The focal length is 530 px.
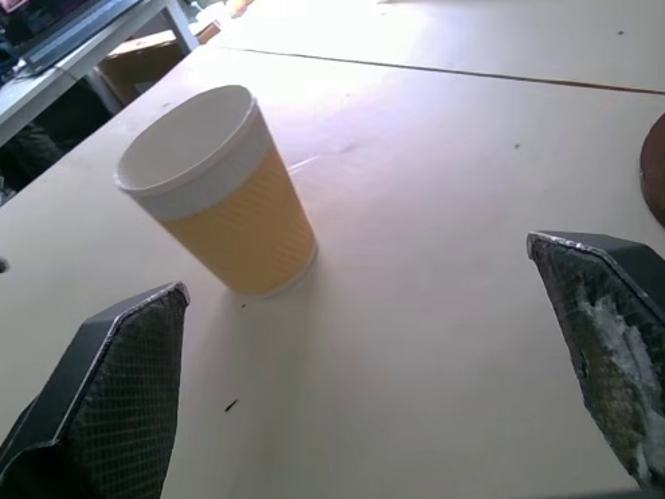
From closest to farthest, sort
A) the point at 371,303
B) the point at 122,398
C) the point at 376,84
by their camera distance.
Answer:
the point at 122,398, the point at 371,303, the point at 376,84

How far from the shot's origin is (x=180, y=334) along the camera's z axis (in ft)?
0.32

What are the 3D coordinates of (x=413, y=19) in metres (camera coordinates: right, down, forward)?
(0.063, -0.179, 0.418)

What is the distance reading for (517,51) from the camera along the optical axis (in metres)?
0.32

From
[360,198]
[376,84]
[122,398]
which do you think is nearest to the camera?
[122,398]

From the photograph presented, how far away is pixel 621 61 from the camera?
280 millimetres

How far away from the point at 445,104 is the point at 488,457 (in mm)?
214

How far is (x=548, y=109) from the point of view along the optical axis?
274mm

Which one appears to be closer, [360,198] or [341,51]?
[360,198]

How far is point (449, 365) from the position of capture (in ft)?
0.62

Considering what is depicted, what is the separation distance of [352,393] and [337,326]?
0.04 metres

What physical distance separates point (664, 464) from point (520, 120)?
236 millimetres

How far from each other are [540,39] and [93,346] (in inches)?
12.95

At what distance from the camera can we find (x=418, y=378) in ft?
0.62

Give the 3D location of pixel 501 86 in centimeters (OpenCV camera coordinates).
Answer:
(9.5, -9.2, 30.4)

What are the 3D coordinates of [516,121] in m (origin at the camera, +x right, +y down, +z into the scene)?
(0.094, -0.065, 0.277)

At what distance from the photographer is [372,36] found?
42.6 centimetres

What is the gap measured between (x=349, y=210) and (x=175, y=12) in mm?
1084

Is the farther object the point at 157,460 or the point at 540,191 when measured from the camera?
the point at 540,191

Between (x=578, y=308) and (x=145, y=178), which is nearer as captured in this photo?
(x=578, y=308)

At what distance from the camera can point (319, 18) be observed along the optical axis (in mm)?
512

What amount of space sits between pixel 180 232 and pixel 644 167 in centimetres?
19.2

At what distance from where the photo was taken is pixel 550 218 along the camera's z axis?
22.2cm
